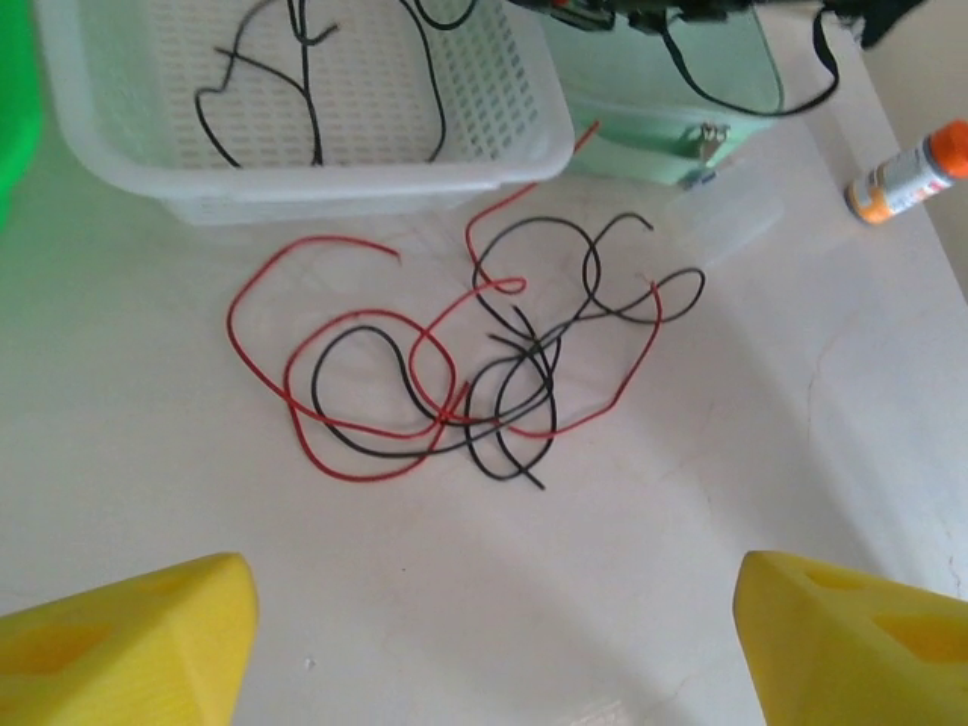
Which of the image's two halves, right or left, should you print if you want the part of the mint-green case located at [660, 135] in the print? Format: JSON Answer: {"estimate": "right"}
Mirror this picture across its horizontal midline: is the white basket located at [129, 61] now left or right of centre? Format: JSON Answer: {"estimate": "left"}
